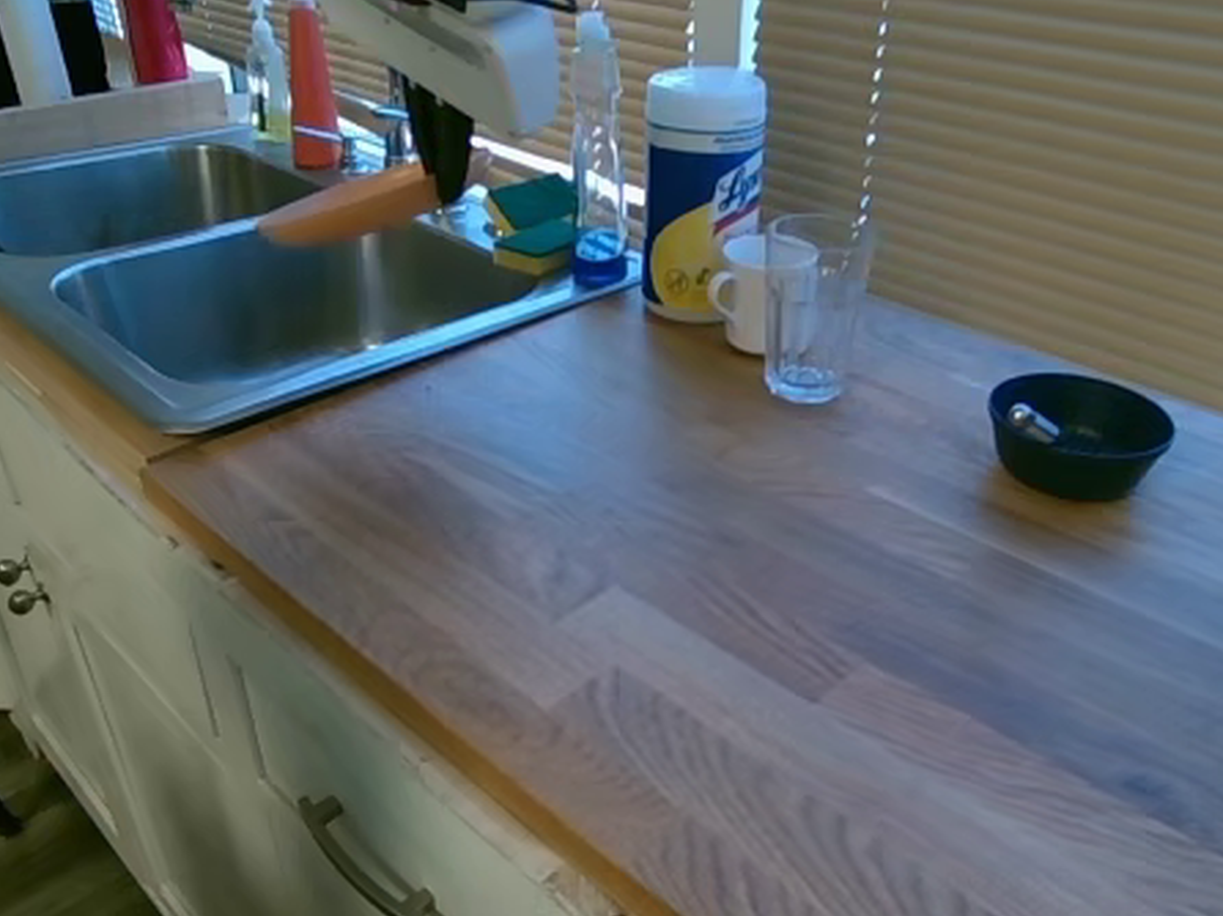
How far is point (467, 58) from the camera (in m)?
0.662
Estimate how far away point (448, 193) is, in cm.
78.4
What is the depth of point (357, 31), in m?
0.729
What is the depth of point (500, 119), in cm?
67.2
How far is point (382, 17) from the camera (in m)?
0.701
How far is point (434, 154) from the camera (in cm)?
76.1
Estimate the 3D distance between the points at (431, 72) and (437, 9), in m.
0.061
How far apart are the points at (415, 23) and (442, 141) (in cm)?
8.3
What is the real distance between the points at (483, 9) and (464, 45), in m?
0.058
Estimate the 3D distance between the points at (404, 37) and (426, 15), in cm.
3.1
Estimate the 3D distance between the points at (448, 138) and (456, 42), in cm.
8.4
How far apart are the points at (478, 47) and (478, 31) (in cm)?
2.6
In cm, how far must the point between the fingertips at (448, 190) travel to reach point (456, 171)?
2.5
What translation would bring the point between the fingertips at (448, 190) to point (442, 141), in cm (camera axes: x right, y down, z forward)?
0.4, -2.0, -5.1
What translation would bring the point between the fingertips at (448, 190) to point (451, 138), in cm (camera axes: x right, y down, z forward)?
1.0, -2.1, -5.4
